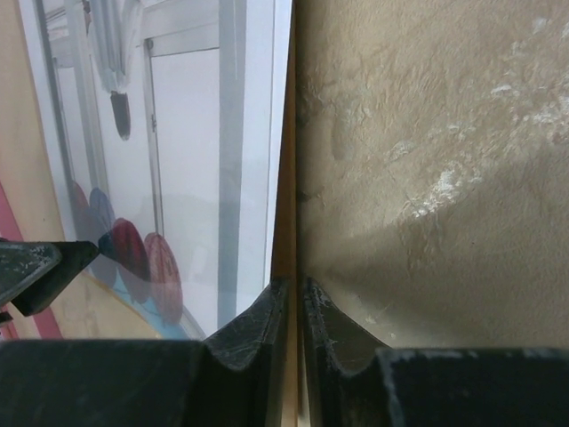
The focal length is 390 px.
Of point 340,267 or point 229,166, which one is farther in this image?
point 229,166

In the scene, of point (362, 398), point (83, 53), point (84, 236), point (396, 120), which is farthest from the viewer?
point (84, 236)

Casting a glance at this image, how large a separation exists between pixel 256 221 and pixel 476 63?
10.3 centimetres

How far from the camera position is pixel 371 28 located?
4.70 inches

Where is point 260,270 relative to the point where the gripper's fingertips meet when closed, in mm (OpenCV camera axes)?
(-14, -2, 27)

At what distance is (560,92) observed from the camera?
90 millimetres

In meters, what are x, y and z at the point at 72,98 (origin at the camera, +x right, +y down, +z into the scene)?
(-0.155, -0.084, 0.286)

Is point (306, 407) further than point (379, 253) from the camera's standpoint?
Yes

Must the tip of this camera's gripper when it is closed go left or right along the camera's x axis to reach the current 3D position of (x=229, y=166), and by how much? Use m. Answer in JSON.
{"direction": "left", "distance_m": 0.028}

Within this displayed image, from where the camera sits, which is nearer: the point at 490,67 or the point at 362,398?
the point at 362,398

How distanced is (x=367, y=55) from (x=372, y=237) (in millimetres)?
61

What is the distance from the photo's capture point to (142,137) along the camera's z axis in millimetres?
226

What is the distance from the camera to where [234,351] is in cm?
7.6

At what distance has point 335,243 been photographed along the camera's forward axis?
14.8cm

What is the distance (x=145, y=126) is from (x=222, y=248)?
3.40 inches

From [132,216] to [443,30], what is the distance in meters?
0.22

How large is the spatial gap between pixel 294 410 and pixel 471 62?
0.16 m

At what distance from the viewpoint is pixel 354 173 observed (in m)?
0.14

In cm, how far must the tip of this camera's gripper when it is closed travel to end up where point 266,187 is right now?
4.2

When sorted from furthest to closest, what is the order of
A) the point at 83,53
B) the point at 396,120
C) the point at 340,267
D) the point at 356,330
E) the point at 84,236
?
the point at 84,236
the point at 83,53
the point at 340,267
the point at 396,120
the point at 356,330

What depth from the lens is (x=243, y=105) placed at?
160 millimetres

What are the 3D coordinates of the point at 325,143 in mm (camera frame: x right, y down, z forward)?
(15, -25, 141)

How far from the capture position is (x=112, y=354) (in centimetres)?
3.4

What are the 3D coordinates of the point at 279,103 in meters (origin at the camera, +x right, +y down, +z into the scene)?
(-0.002, -0.041, 0.144)

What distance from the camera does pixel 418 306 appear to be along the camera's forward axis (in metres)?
0.13

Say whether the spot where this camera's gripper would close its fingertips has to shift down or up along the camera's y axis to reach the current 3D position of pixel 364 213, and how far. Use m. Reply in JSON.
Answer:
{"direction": "up", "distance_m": 0.028}

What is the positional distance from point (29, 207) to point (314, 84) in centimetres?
43.4
